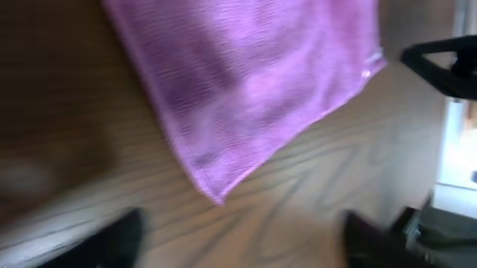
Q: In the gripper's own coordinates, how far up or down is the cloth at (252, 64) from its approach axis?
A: 44 millimeters up
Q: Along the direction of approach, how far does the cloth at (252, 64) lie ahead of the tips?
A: ~92 millimeters
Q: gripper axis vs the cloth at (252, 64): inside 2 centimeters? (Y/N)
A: N
